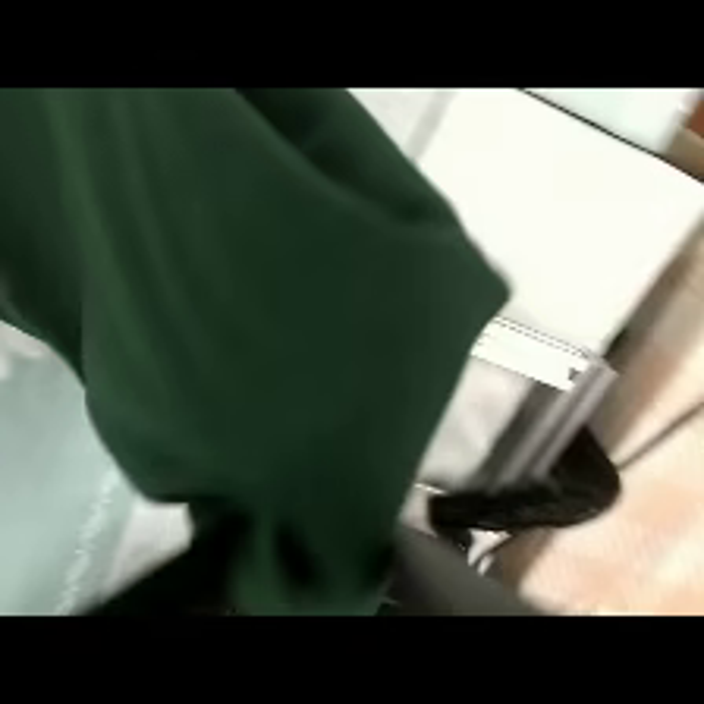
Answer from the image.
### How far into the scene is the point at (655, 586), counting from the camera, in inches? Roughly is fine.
Roughly 20 in

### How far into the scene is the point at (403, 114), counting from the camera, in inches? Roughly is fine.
Roughly 14 in

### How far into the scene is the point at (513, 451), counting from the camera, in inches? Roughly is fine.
Roughly 18 in

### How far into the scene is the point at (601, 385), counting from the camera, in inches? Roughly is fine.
Roughly 17 in

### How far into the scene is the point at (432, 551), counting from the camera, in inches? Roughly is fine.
Roughly 6 in

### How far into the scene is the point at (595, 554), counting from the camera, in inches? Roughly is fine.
Roughly 19 in

